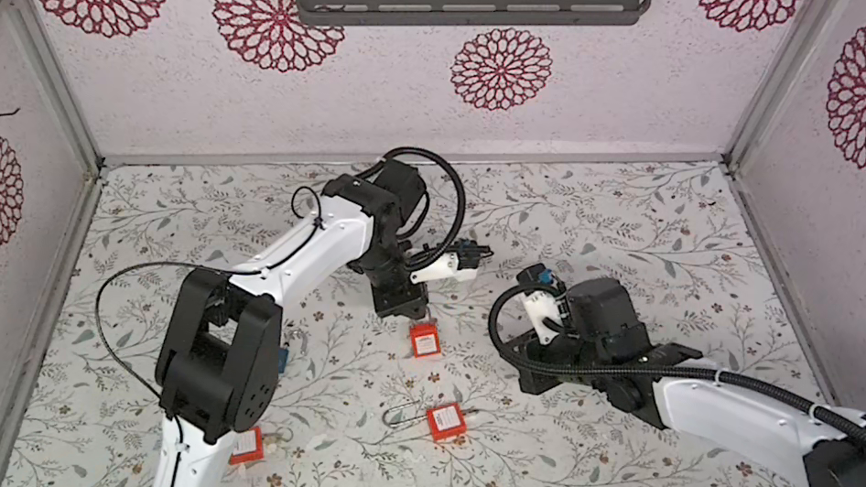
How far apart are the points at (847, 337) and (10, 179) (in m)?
1.27
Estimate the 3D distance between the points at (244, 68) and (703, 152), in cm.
84.9
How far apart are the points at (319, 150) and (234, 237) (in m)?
0.25
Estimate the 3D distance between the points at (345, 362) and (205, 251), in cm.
30.9
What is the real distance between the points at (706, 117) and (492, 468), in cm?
76.1
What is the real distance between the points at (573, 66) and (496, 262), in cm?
35.5
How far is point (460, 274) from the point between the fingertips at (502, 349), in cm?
12.4
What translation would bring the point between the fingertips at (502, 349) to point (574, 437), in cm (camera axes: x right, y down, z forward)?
9.7, 11.8, -0.1
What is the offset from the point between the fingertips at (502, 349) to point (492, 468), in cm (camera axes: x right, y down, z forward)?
-1.7, 15.0, -2.9
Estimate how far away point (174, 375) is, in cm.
59.8
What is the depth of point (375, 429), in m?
0.92
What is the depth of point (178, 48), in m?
1.09
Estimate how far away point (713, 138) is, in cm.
125.0
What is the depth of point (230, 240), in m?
1.12
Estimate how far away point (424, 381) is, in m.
0.96
